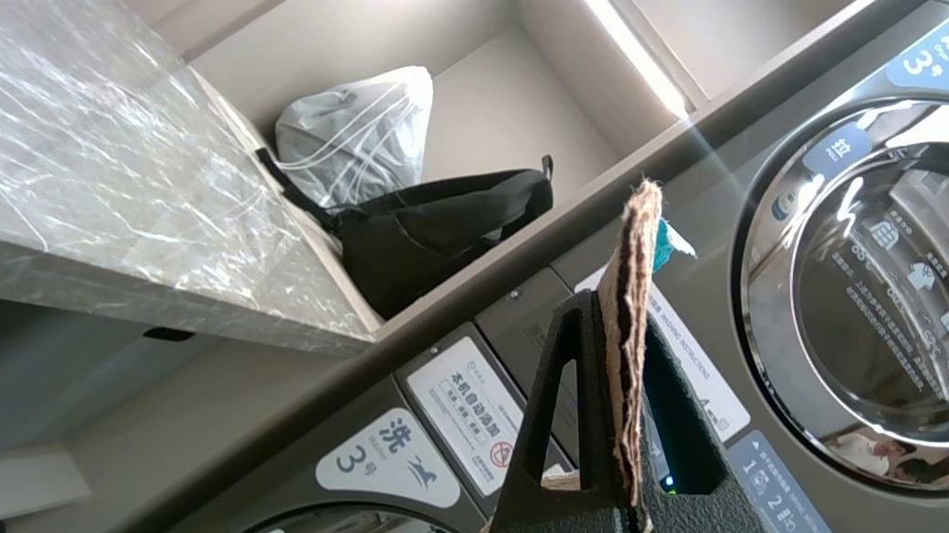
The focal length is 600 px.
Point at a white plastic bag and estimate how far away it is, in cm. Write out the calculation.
Pixel: (351, 131)
Edges: (345, 85), (376, 197)
Size in pixels = √((376 - 345)² + (197 - 85)²) = 116 px
Physical size ≈ 19.9 cm
Distance from the camera = focal length · physical size / size in pixels = 600 · 19.9 / 116 = 102.9 cm
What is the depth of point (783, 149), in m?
0.757
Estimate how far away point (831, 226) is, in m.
0.759
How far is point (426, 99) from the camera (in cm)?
99.4
